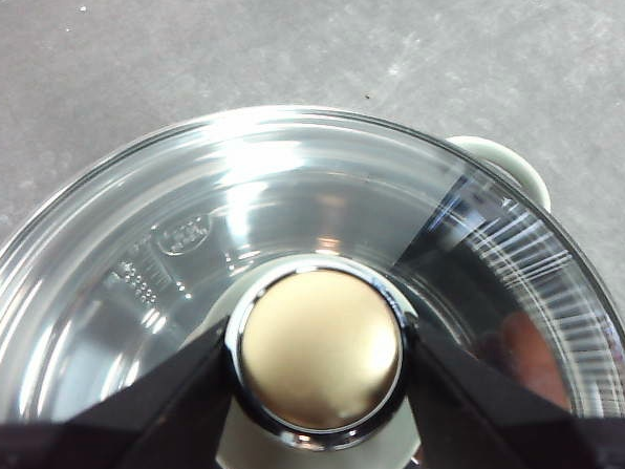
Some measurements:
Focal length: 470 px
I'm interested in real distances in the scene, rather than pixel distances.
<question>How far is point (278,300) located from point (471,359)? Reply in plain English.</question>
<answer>About 4.5 centimeters apart.</answer>
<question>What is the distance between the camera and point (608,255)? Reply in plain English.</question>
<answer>Maybe 35.2 centimeters.</answer>
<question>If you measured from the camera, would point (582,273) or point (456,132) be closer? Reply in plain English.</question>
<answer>point (582,273)</answer>
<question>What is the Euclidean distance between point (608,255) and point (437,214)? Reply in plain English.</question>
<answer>22.1 centimeters</answer>
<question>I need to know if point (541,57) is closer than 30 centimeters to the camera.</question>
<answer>No.</answer>
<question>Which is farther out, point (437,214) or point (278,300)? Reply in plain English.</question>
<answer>Point (437,214) is the more distant one.</answer>
